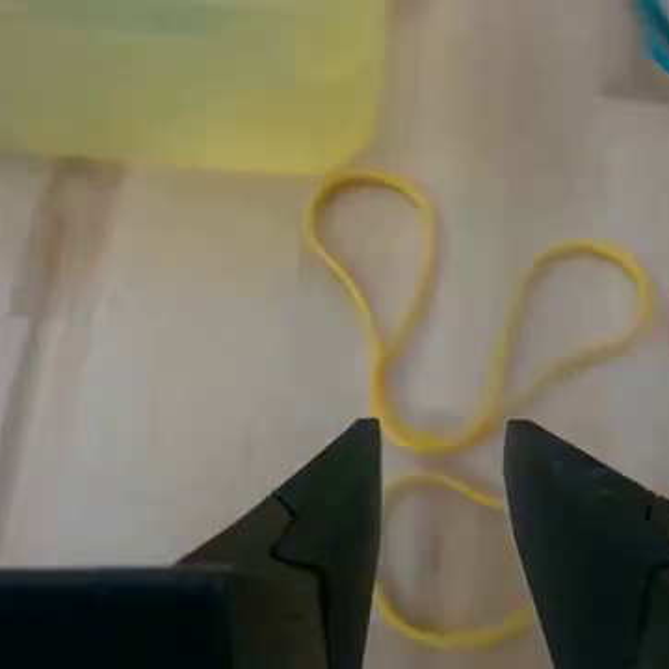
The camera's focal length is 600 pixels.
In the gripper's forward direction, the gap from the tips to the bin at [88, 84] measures 4 inches.
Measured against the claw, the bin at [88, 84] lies left.
